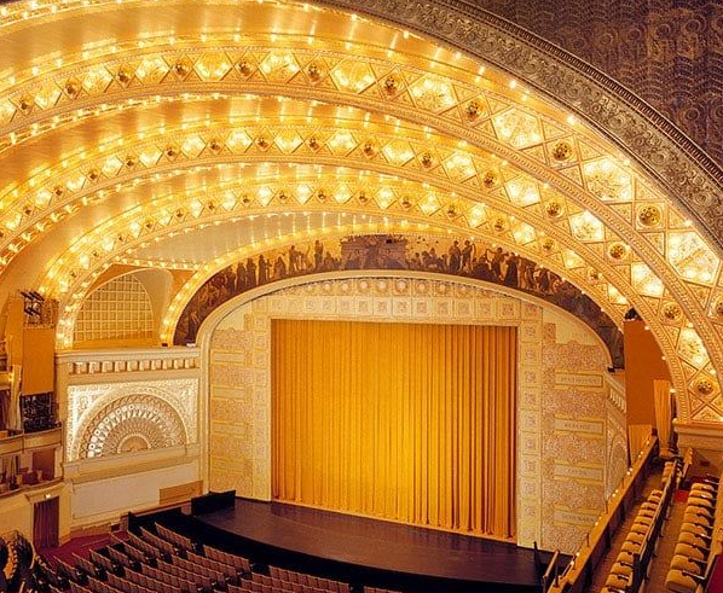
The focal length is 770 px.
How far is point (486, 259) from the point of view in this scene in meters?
17.3

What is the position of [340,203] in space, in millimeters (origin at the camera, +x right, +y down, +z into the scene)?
(-455, -1839, 15659)

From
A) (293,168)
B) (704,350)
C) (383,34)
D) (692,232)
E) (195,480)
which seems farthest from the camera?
(195,480)

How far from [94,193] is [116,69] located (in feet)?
14.1

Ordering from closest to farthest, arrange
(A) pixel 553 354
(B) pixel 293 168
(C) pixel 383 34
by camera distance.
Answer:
(C) pixel 383 34
(B) pixel 293 168
(A) pixel 553 354

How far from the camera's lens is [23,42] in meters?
9.60

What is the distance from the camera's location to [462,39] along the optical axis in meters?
6.52

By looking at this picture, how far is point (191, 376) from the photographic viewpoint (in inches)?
823

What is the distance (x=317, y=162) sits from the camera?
12.4m

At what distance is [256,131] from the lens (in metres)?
12.7

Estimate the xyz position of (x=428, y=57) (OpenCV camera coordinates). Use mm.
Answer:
(626, -2318, 7885)

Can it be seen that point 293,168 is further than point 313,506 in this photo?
No

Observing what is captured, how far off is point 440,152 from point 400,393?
847 centimetres

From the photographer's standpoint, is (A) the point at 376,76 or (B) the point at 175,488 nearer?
(A) the point at 376,76

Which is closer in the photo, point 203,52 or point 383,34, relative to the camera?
point 383,34

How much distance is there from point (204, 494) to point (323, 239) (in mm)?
7540

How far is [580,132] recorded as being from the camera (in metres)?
8.67

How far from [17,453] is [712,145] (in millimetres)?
15359

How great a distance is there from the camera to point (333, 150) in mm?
12441

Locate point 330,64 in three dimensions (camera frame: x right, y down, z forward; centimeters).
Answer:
(-40, -276, 951)

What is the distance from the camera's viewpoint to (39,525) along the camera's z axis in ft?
55.5

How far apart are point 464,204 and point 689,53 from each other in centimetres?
880

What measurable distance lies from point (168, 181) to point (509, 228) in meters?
6.67
